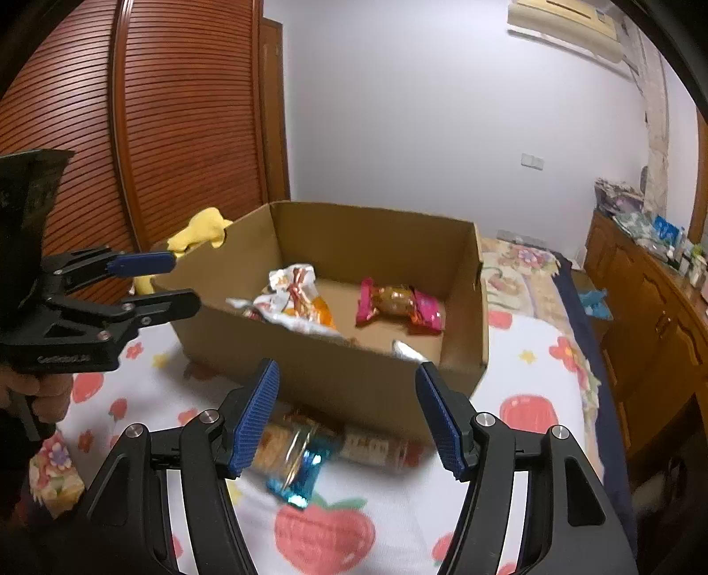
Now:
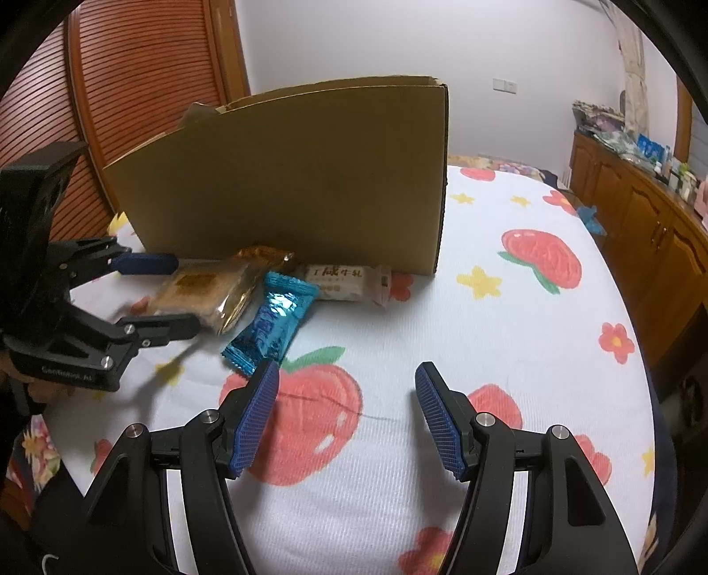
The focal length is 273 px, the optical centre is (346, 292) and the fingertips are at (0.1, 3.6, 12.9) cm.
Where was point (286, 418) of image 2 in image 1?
[324, 540]
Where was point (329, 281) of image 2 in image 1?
[362, 452]
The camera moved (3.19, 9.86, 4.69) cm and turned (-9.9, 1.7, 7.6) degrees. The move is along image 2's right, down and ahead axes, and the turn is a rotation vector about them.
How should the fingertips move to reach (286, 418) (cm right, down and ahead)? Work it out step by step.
Match in image 1: (324, 540)
Lens distortion: too large to triangulate
Depth by eye ≈ 12.3 cm
Right of the camera ≈ -3.0 cm
Down from the camera ≈ 6.2 cm
Offset = (right, down, depth) - fingertips = (-3.0, 6.2, 12.3) - (0.1, 3.6, 12.9) = (-3.1, 2.6, -0.6) cm
Between the fingers? no
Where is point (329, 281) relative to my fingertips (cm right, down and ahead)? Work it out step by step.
Match in image 1: (362, 452)
Lens distortion: too large to triangulate
Depth by eye ≈ 16.7 cm
Right of the camera = (x - centre x) · depth / focal length = (329 - 346) · 16.7 / 273 = -1.0 cm
Down from the camera = (y - centre y) · depth / focal length = (281 - 292) · 16.7 / 273 = -0.7 cm
Offset = (right, down, depth) - fingertips = (-1.0, -0.7, 16.7) - (0.1, 3.6, 12.9) = (-1.1, -4.3, 3.8) cm
Between the fingers? no
